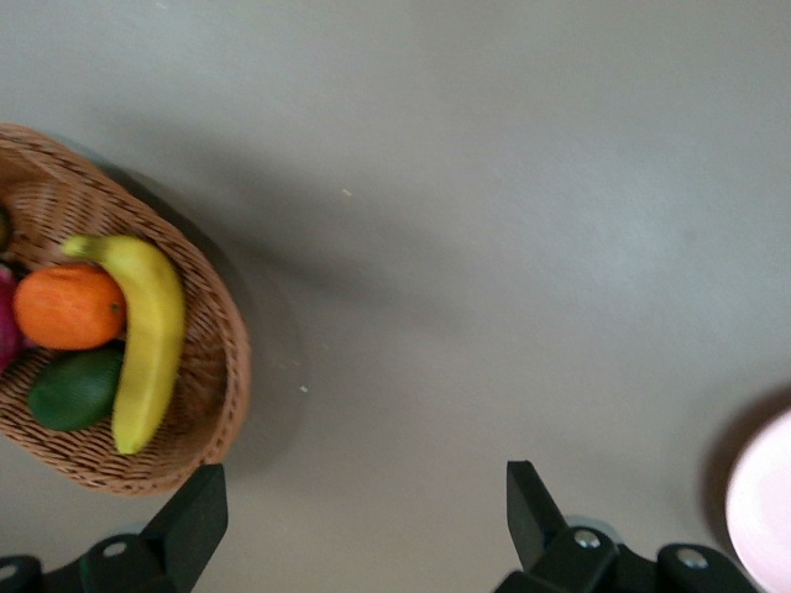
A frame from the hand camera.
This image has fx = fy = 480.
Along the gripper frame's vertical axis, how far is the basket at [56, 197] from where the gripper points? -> 11.9 centimeters up
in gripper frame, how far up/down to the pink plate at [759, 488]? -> 11.9 centimeters down
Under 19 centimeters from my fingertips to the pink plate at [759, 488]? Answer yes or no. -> no
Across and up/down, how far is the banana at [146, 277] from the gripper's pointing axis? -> 18.0 centimeters left, then 5.2 centimeters up
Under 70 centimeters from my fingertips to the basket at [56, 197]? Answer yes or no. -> yes
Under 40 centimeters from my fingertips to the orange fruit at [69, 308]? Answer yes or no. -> yes
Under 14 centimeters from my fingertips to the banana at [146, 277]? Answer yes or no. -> no
